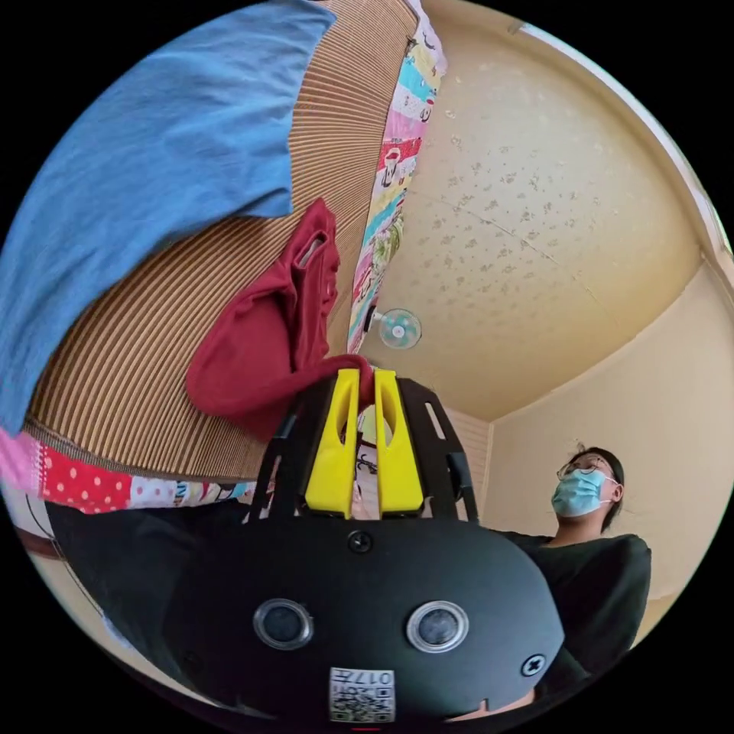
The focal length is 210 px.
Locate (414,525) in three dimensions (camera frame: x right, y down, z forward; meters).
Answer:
(0.012, 0.041, 0.049)

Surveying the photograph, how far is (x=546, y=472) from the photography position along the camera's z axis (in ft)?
5.571

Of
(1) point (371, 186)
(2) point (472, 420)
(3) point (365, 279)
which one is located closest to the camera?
(1) point (371, 186)

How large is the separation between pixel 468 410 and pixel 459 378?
0.855 meters

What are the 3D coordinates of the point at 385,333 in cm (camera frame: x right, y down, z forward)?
(11.5, -30.9, 159.0)

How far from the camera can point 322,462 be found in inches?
2.85

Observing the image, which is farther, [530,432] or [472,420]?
[472,420]

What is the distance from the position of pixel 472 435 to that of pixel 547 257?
2.573m

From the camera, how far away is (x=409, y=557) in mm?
42

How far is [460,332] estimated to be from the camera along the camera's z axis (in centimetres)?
173.6

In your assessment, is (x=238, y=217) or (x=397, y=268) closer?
(x=238, y=217)

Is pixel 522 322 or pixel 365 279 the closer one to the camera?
pixel 365 279

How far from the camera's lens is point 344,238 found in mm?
454

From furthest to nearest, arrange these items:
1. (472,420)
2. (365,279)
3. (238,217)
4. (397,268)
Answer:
1. (472,420)
2. (397,268)
3. (365,279)
4. (238,217)

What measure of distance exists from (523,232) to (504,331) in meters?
0.846

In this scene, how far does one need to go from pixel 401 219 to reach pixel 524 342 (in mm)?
1395

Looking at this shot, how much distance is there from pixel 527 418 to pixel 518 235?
2.228 m

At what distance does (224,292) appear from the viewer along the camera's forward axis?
178mm

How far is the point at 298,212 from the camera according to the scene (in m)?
0.232

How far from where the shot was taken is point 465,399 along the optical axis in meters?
2.674

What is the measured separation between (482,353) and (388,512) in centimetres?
209.3

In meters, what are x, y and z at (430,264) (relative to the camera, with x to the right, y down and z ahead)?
(0.401, -0.729, 1.287)

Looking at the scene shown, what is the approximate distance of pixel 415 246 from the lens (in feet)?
3.958
